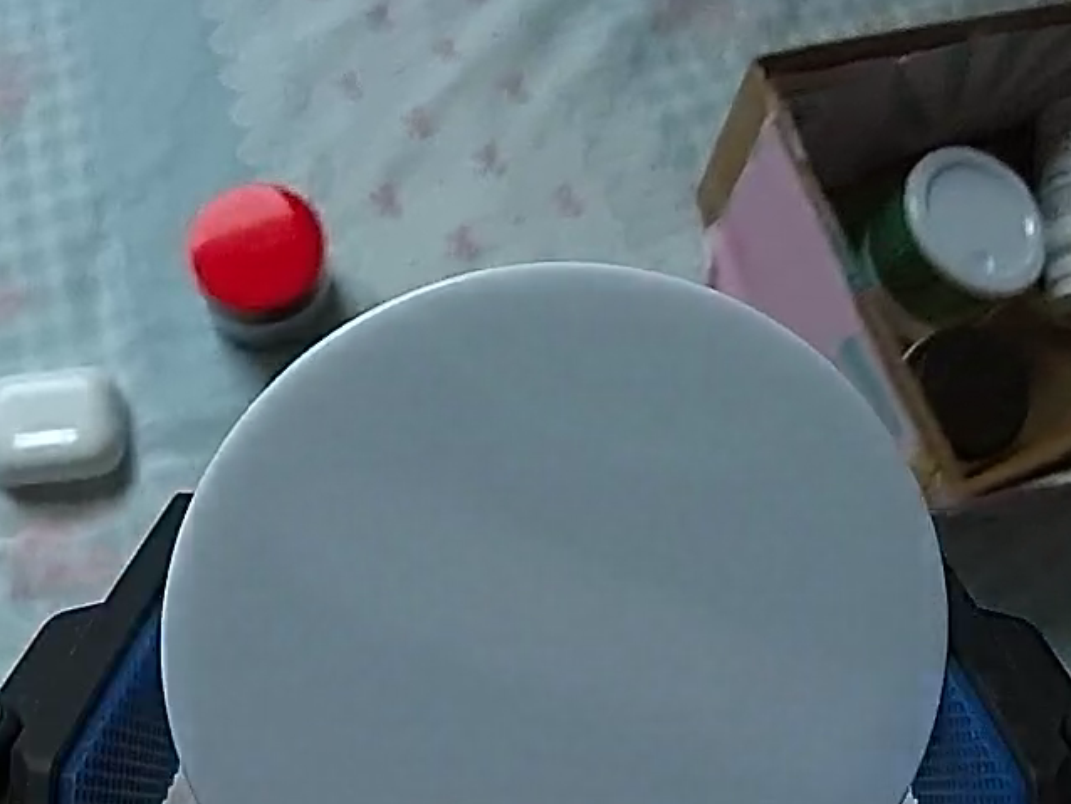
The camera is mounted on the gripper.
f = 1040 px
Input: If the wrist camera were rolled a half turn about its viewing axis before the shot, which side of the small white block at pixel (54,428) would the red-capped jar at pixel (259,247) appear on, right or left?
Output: Left.
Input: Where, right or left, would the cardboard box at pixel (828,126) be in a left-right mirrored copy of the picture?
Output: Left.
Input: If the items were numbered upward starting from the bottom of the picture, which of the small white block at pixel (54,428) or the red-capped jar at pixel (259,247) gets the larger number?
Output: The red-capped jar.
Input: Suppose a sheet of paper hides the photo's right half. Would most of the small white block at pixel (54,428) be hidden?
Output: No.
